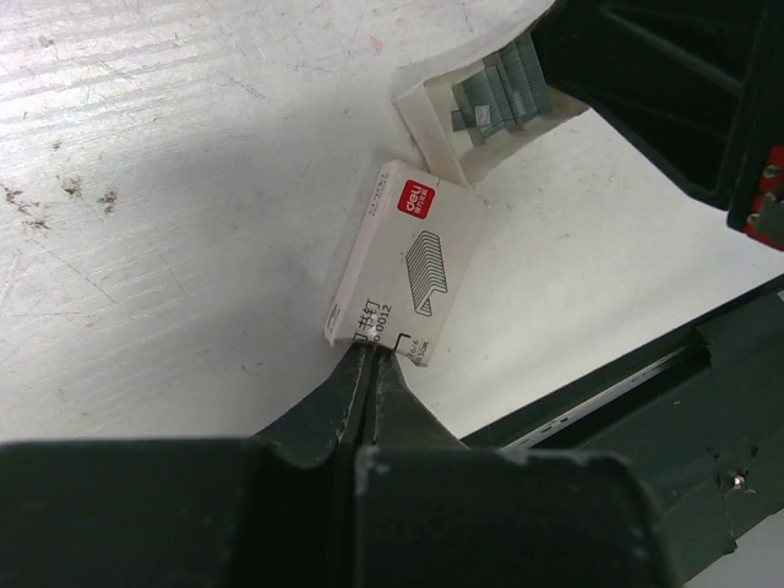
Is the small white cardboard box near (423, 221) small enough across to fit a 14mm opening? no
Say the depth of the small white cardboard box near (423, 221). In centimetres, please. Its depth is about 12.9cm.
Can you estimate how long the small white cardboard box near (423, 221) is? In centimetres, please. That's around 4.8cm.
